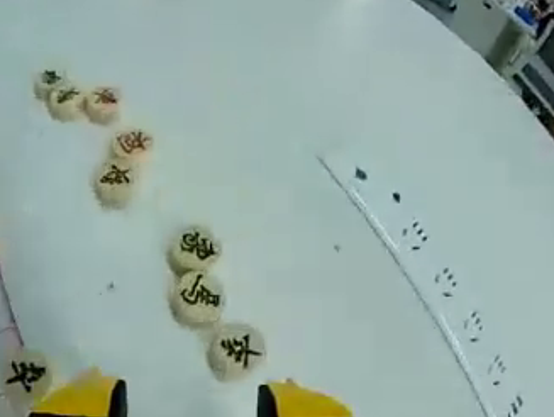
Input: Depth reading at the surface at (360, 75)?
Output: About 35.9cm from the camera.
Input: Depth reading at the surface at (492, 268)?
Output: Estimated at 27.0cm.
Input: What's the depth of the surface at (27, 383) in this frame?
Output: Somewhere near 11.2cm.
Input: Of the two, the surface at (222, 78) and the surface at (382, 92), which one is farther back?
Output: The more distant is the surface at (382, 92).
Input: Which is the more distant of the surface at (339, 205) and the surface at (415, 343)?
Output: It would be the surface at (339, 205).
Input: Not the pixel distance, the real one: how far is the surface at (222, 78) from the surface at (339, 205)?
Output: Approximately 14.1cm.
